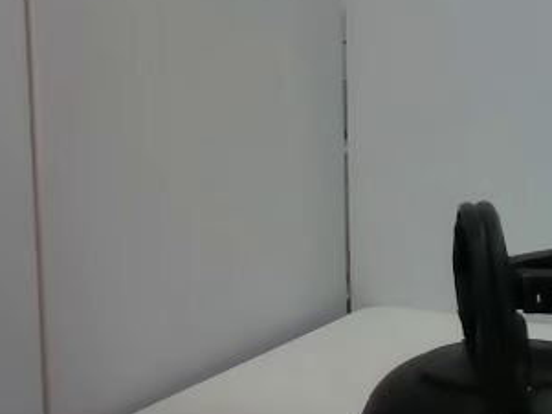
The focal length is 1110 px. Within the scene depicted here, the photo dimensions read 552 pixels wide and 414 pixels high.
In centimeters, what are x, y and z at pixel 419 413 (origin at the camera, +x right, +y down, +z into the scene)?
(5.7, 8.3, 46.3)

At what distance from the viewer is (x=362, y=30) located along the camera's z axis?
97.6cm

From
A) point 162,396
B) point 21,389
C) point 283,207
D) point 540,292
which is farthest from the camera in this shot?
point 283,207

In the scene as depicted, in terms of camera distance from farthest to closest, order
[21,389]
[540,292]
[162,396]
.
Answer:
[162,396]
[21,389]
[540,292]

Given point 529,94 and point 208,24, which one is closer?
point 208,24

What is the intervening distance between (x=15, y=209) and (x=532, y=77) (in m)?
0.462

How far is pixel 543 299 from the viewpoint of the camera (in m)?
0.516

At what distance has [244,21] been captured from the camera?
32.99 inches

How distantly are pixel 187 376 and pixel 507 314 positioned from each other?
0.393m

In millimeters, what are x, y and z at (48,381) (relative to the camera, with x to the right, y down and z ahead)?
(-137, 106, 670)

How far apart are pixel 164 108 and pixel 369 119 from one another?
28.1 cm

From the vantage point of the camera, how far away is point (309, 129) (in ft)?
3.062

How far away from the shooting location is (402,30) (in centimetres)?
95.8

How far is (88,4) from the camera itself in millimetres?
680

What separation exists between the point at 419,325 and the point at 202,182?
25.5 cm

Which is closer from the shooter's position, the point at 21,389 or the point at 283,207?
the point at 21,389

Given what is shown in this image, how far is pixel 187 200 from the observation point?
2.581 ft

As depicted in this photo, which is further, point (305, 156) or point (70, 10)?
point (305, 156)

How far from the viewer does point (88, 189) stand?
0.691m

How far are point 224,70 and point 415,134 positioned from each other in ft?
0.727

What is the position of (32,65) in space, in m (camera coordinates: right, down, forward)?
(-0.142, -0.083, 0.638)

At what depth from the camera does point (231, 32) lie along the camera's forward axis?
0.823m

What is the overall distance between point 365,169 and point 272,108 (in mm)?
148
